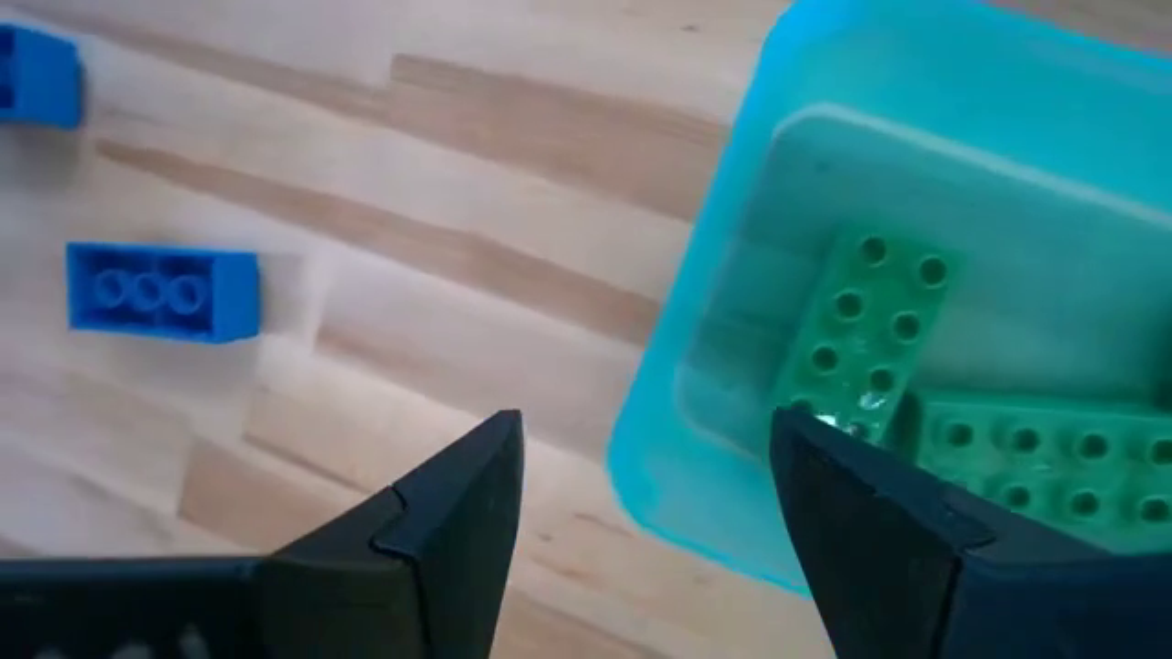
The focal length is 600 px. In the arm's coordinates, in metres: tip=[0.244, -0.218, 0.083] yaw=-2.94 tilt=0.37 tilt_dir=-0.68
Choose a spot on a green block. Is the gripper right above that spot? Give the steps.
Green block: at (872, 310)
Where the gripper would land: (694, 365)
Offset right in the image: about 0.050 m
Offset up in the image: about 0.019 m
Image right, in the arm's axes = (cos(yaw), sin(yaw)) = (cos(-2.94), sin(-2.94)) = (-0.980, -0.200)
Image up, in the arm's axes = (-sin(yaw), cos(yaw)) = (0.200, -0.980)
Move = offset right * image right + offset up * image up = 0.050 * (-0.980, -0.200) + 0.019 * (0.200, -0.980) = (-0.045, -0.029) m
Target = tip + move = (0.244, -0.218) + (-0.045, -0.029) = (0.199, -0.247) m
Distance to move = sqrt((-0.045)^2 + (-0.029)^2) = 0.054 m
Lined up (within 0.02 m)? 0.054 >= 0.02, so no
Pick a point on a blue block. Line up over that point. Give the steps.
Blue block: at (176, 293)
Where the gripper would land: (694, 365)
Offset right in the image: about -0.181 m
Offset up in the image: about 0.024 m
Image right, in the arm's axes = (cos(yaw), sin(yaw)) = (cos(-2.94), sin(-2.94)) = (-0.980, -0.200)
Image up, in the arm's axes = (-sin(yaw), cos(yaw)) = (0.200, -0.980)
Move = offset right * image right + offset up * image up = -0.181 * (-0.980, -0.200) + 0.024 * (0.200, -0.980) = (0.182, 0.013) m
Target = tip + move = (0.244, -0.218) + (0.182, 0.013) = (0.426, -0.205) m
Distance to move = sqrt(0.182^2 + 0.013^2) = 0.182 m
Lined up before the move (within 0.02 m)? 0.182 >= 0.02, so no
